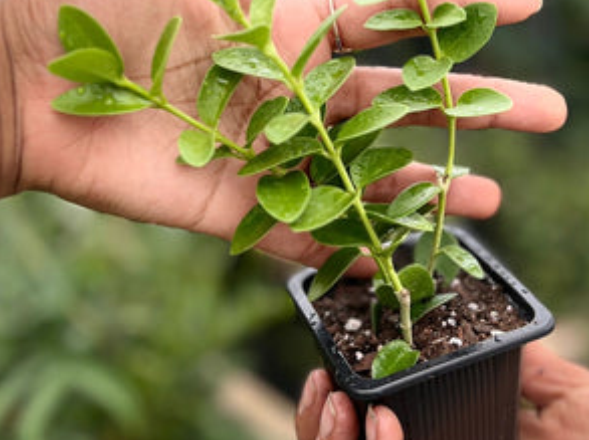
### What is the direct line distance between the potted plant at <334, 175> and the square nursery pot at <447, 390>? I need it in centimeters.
7 centimetres.

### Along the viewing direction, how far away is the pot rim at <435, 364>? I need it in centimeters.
39 centimetres.

